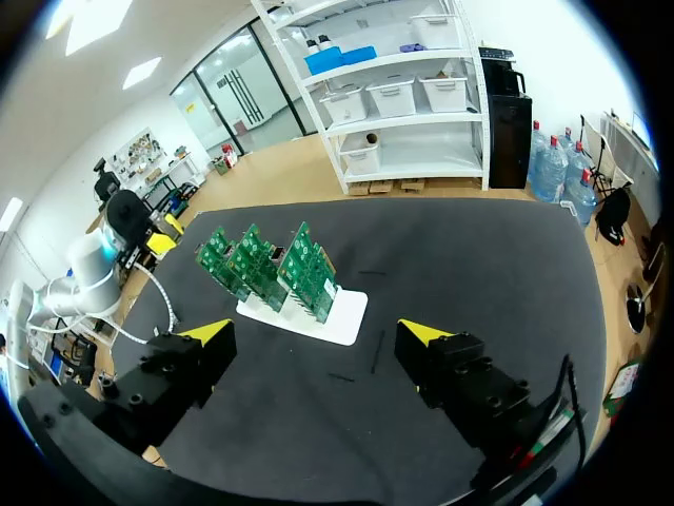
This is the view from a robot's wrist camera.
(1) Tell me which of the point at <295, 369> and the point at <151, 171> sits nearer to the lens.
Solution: point at <295, 369>
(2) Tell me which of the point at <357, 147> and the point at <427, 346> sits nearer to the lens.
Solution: point at <427, 346>
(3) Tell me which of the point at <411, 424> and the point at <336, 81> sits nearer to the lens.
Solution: point at <411, 424>
